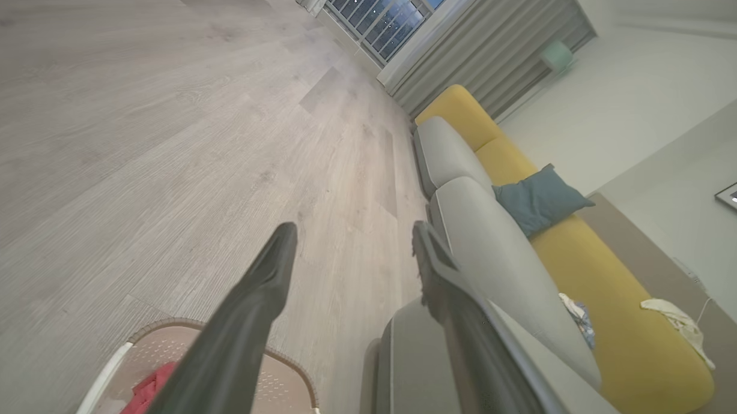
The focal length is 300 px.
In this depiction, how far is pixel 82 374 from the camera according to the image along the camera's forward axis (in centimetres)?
40.2

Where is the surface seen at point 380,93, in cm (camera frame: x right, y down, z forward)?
(13.0, -127.6, 325.5)

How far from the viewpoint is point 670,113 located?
81.74 inches

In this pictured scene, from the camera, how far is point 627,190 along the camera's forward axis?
2.15 m

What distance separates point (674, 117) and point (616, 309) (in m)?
1.70

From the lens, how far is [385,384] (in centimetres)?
67.3

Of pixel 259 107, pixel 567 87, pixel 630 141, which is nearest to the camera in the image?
pixel 259 107

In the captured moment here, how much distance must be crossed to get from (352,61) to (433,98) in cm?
116.7

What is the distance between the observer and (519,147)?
3.13 m

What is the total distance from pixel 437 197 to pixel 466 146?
34.20 inches

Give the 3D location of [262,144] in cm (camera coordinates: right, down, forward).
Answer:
(-38.7, -23.0, 106.1)

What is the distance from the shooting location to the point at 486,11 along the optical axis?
326.4 cm

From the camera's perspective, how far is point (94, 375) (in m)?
0.41

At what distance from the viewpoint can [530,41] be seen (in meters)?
3.42

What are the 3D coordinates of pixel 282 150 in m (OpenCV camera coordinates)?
(-0.336, -0.220, 1.127)

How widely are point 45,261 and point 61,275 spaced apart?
0.03 metres

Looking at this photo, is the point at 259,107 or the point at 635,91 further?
the point at 635,91

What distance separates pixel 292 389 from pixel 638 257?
2.01 meters

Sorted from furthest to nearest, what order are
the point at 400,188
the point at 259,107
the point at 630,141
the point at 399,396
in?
the point at 630,141, the point at 400,188, the point at 259,107, the point at 399,396

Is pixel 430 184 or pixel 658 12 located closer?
pixel 430 184

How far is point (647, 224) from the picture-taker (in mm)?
1995

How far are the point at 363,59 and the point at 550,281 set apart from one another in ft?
10.57
